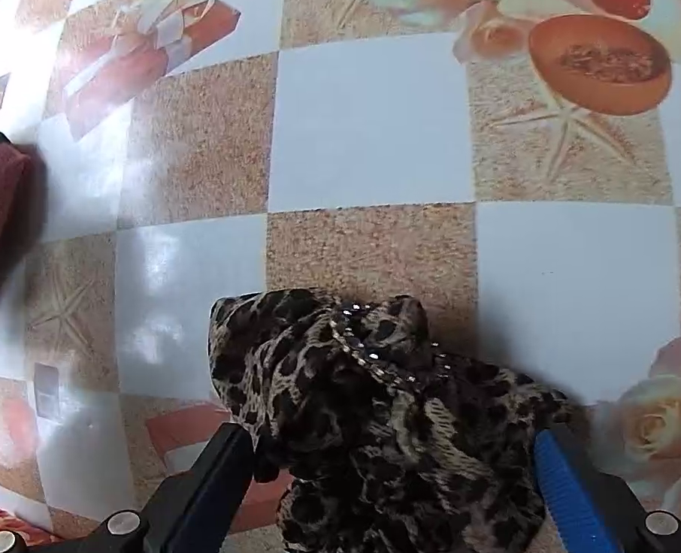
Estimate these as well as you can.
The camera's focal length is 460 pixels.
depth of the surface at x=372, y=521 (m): 0.105
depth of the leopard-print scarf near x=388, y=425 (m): 0.101
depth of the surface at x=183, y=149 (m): 0.139
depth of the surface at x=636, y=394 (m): 0.102
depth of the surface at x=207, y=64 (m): 0.138
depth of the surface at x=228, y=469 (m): 0.085
